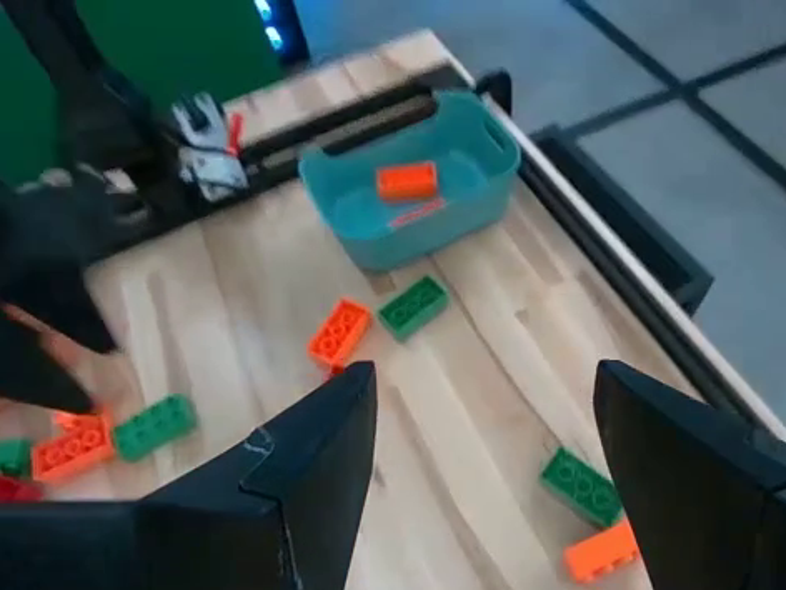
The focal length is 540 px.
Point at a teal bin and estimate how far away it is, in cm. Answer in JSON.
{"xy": [388, 232], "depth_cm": 49.9}
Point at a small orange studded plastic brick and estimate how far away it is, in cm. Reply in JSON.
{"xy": [67, 455], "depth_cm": 46.8}
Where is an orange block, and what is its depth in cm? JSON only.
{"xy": [337, 339], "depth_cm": 50.8}
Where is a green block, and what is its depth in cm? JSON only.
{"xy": [573, 480], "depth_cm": 42.2}
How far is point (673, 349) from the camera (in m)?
0.485
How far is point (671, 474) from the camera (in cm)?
7.9
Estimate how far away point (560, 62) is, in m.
2.080
